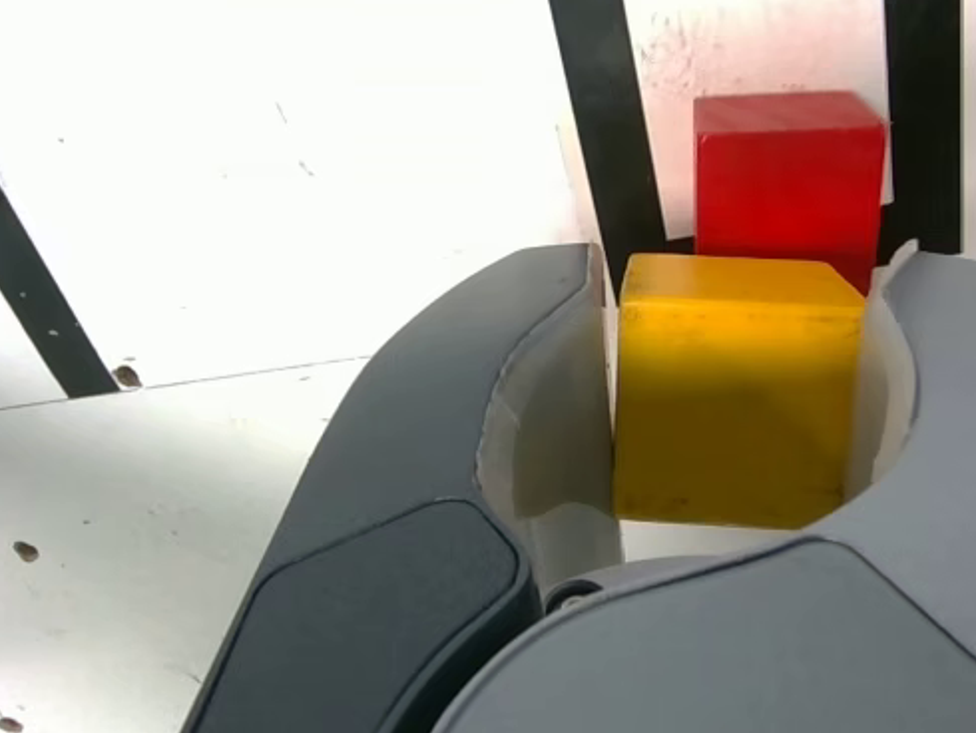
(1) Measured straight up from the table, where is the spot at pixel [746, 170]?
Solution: Relative to the table, the height of the spot at pixel [746, 170] is 4.0 cm.
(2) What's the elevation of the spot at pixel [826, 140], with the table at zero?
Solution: Measured up from the table, the spot at pixel [826, 140] is at 4.0 cm.
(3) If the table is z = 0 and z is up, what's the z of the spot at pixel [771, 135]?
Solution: Relative to the table, the height of the spot at pixel [771, 135] is 4.0 cm.
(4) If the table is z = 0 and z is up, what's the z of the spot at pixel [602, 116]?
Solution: Measured up from the table, the spot at pixel [602, 116] is at 0.0 cm.
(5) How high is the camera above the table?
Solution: The lens's height over the table is 20.4 cm.
